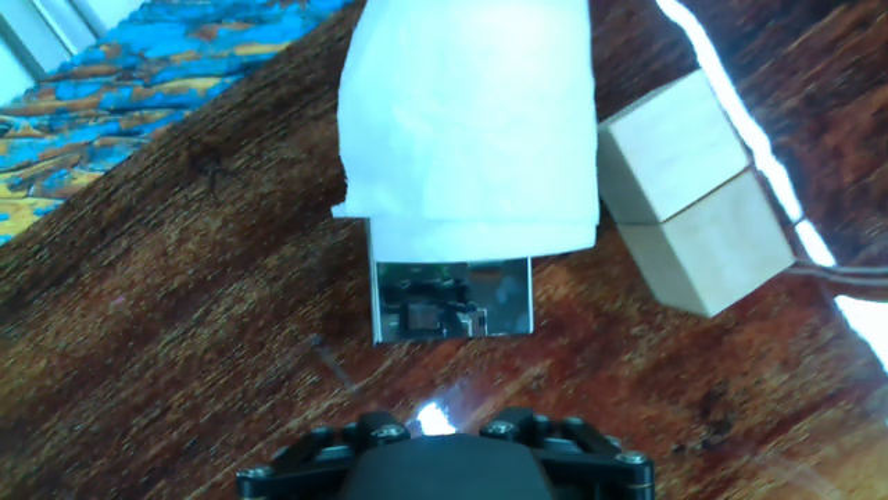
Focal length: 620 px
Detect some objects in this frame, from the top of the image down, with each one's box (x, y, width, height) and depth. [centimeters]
1. white cloth: [333, 0, 266, 262]; 26.2 cm
2. wooden block: [598, 71, 153, 153]; 33.8 cm
3. wooden block: [617, 172, 178, 145]; 34.6 cm

